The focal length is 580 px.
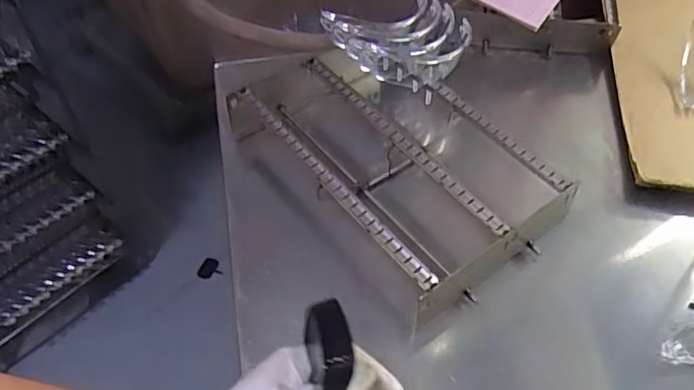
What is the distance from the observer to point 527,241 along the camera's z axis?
0.555 meters

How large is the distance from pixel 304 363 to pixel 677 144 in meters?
0.494

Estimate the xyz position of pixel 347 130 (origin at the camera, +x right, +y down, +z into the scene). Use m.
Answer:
(0.002, -0.082, 0.736)

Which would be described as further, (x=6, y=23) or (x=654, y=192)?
(x=6, y=23)

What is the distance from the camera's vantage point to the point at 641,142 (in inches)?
24.70

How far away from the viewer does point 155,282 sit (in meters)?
1.498

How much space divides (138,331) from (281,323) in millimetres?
1022

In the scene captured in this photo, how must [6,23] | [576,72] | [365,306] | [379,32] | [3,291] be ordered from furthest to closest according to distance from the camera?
[3,291]
[6,23]
[576,72]
[379,32]
[365,306]

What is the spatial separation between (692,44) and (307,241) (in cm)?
51.6

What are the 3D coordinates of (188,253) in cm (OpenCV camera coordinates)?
(-39.6, 14.5, 151.9)

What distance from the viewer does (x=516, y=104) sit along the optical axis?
2.602 ft

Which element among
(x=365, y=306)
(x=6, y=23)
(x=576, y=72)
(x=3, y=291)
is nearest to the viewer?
(x=365, y=306)

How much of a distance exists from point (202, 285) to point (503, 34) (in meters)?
1.013

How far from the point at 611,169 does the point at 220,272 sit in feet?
3.545

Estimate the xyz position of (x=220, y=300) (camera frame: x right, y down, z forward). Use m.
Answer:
(-0.302, 0.255, 1.458)

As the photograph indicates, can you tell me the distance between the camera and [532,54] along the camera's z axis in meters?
0.761

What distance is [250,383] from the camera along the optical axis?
0.382 meters

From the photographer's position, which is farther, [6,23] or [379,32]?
[6,23]

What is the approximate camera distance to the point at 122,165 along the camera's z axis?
6.713 feet

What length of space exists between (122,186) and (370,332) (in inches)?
70.01

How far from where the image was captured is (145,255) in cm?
156.8

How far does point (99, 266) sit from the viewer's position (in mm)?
1370

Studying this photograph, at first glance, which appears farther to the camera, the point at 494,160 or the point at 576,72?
the point at 576,72
